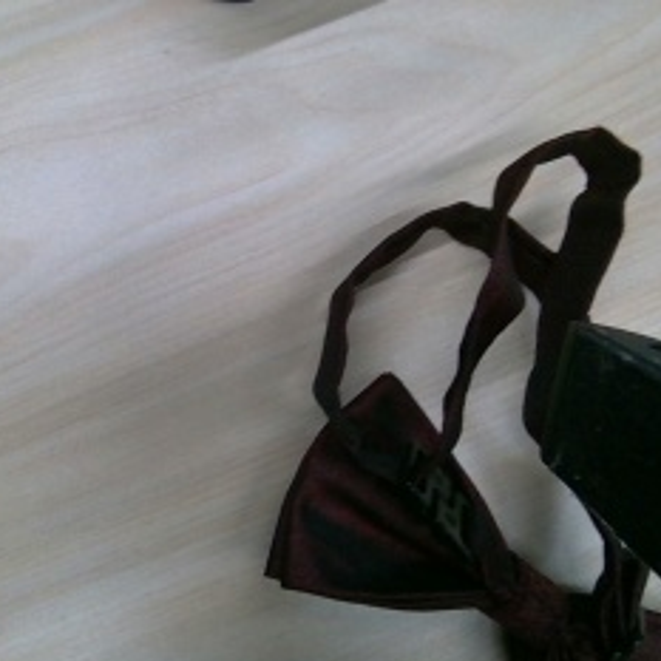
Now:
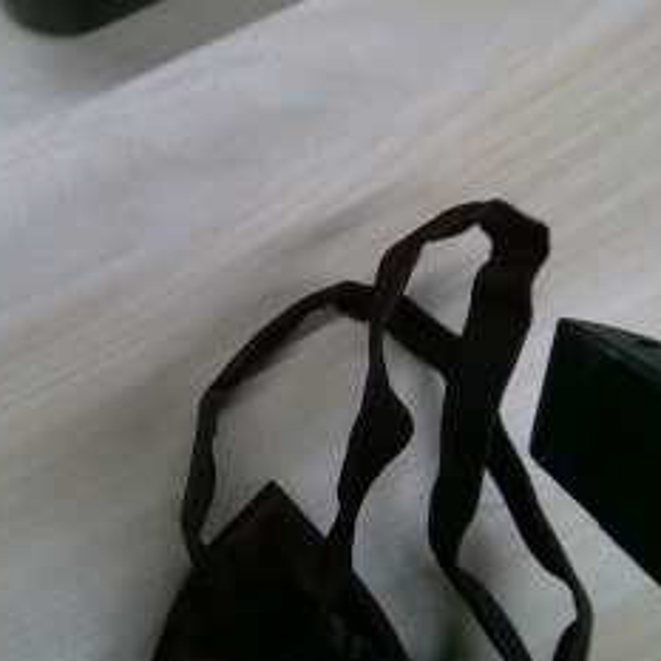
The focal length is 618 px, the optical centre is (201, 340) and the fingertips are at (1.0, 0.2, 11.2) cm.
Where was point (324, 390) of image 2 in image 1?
[433, 301]
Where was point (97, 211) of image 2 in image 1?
[251, 141]
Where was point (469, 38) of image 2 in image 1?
[569, 21]
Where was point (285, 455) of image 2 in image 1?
[399, 351]
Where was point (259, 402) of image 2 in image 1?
[379, 307]
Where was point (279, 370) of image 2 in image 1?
[396, 281]
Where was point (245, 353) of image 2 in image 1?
[370, 261]
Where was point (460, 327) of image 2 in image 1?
[557, 246]
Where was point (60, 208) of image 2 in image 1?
[221, 137]
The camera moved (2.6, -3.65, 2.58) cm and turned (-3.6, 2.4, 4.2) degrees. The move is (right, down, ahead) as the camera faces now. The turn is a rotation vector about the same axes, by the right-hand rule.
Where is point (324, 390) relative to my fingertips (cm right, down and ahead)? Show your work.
Same point in image 1: (433, 301)
Lens distortion: small
Corrected for the turn = (433, 301) rotated by (3.6, -2.4, -4.2) degrees = (401, 247)
Parallax in y = 247 - 390 = -143 px
Pixels from centre = 247 - 340 = -93 px
Depth = (focal length * move down - pixels from centre * move ahead) / parallax = (618 * (-3.65) - (-93) * 2.58) / (-143) = (-2255.7 - (-239.94)) / (-143) = -2015.76 / (-143) = 14.1 cm
Right of the camera = (x - centre x) * depth / focal length = (324 - 201) * 14.1 / 618 = 2.8 cm
Down from the camera = (y - centre y) * depth / focal length = (390 - 340) * 14.1 / 618 = 1.1 cm
From the fingertips = (right, down, depth) - fingertips = (2.8, 1.1, 14.1) - (1.0, 0.2, 11.2) = (1.8, 0.9, 2.9) cm
If I closed now, would that point be between the fingertips? no
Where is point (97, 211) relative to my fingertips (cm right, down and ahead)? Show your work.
Same point in image 1: (251, 141)
Lens distortion: small
Corrected for the turn = (251, 141) rotated by (3.6, -2.4, -4.2) degrees = (209, 95)
Parallax in y = 95 - 211 = -116 px
Pixels from centre = 95 - 340 = -245 px
Depth = (focal length * move down - pixels from centre * move ahead) / parallax = (618 * (-3.65) - (-245) * 2.58) / (-116) = (-2255.7 - (-632.1)) / (-116) = -1623.6 / (-116) = 14.0 cm
Right of the camera = (x - centre x) * depth / focal length = (97 - 201) * 14.0 / 618 = -2.4 cm
Down from the camera = (y - centre y) * depth / focal length = (211 - 340) * 14.0 / 618 = -2.9 cm
From the fingertips = (right, down, depth) - fingertips = (-2.4, -2.9, 14.0) - (1.0, 0.2, 11.2) = (-3.4, -3.1, 2.8) cm
If I closed now, would that point be between the fingertips? no
